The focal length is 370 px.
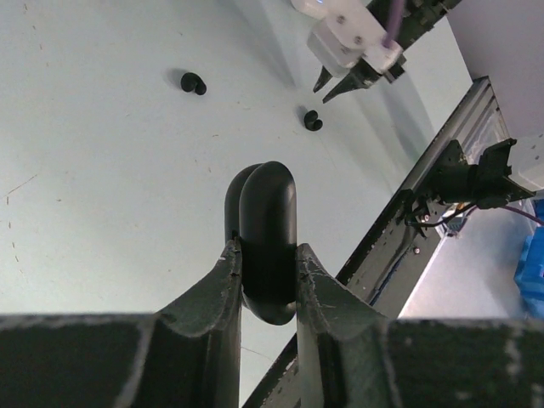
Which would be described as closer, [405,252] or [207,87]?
[207,87]

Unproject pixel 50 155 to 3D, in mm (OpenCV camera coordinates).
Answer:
(-184, -41, 305)

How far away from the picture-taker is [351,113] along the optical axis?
519 mm

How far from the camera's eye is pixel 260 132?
428mm

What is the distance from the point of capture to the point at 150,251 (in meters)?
0.350

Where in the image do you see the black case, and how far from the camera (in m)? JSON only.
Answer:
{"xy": [265, 204], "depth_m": 0.137}

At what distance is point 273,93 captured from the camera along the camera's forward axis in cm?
44.1

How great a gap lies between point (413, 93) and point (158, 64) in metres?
0.432

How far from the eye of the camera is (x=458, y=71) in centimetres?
69.9

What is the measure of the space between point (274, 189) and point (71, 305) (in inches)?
10.18

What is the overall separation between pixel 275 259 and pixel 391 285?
460 mm

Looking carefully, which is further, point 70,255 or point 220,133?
point 220,133

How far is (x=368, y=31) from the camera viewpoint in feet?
0.903

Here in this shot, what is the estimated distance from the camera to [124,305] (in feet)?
1.096

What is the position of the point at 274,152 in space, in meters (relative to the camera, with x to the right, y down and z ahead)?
(0.004, -0.062, 0.439)

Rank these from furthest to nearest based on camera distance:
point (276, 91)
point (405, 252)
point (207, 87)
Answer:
point (405, 252) > point (276, 91) > point (207, 87)

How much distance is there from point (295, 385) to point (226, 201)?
0.365 m

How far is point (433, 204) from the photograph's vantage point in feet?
1.982
